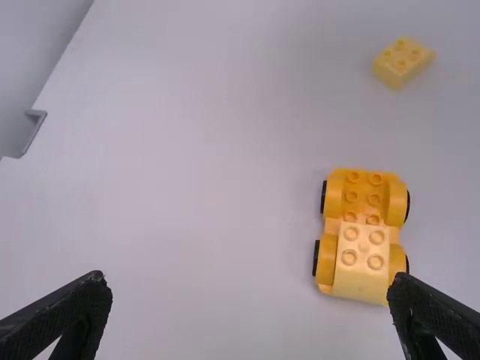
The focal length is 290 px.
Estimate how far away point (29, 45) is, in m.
0.378
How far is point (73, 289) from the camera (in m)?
0.077
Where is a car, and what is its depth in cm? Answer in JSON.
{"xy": [361, 236], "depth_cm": 19.1}
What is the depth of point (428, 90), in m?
0.262
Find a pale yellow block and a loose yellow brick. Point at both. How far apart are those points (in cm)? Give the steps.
Pale yellow block: pixel (361, 259), depth ≈ 18.6 cm
Loose yellow brick: pixel (403, 61), depth ≈ 25.4 cm
Difference in the image plane ≈ 16.8 cm
Depth difference = 25.4 - 18.6 = 6.8 cm
Total distance = √(difference in the image plane² + depth difference²) = √(16.8² + 6.8²) = 18.1 cm
